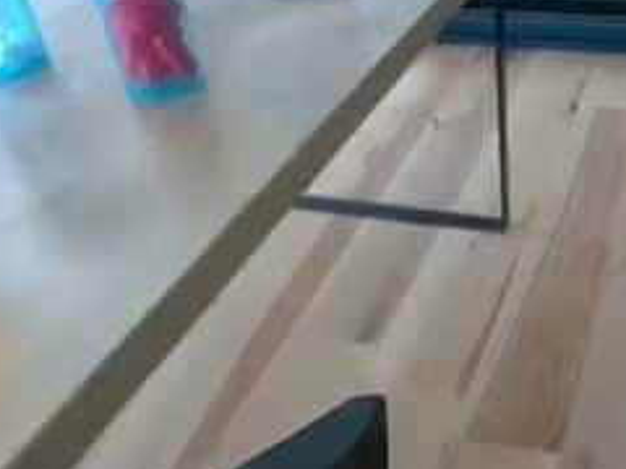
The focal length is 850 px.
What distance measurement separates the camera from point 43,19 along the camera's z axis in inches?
13.48

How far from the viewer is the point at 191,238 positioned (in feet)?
0.664

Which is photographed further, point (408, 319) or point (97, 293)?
point (408, 319)

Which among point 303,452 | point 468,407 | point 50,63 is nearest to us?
point 303,452

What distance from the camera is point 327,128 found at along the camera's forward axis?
0.242 metres

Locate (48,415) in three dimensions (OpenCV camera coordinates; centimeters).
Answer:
(-4.6, 3.3, 16.2)

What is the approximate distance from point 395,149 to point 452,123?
47 millimetres

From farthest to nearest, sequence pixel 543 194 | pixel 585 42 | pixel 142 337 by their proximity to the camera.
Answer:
1. pixel 585 42
2. pixel 543 194
3. pixel 142 337

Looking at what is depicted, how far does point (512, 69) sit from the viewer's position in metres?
0.602

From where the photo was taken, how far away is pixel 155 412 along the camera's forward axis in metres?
0.372

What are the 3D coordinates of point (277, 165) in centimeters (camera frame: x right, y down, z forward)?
(-0.8, -1.7, 22.4)

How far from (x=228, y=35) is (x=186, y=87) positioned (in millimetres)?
44

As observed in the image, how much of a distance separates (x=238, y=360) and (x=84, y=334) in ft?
0.699

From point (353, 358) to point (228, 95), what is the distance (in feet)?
0.504

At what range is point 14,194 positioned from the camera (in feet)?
0.765

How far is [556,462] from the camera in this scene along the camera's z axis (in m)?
0.305

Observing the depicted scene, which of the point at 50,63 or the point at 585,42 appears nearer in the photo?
the point at 50,63

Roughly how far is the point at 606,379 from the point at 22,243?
0.753 feet

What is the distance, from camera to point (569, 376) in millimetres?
340

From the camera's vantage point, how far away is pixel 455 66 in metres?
0.620

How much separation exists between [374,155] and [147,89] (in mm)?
273

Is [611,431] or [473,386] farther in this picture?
[473,386]

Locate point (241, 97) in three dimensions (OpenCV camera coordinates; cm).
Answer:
(-1.9, -4.0, 26.0)
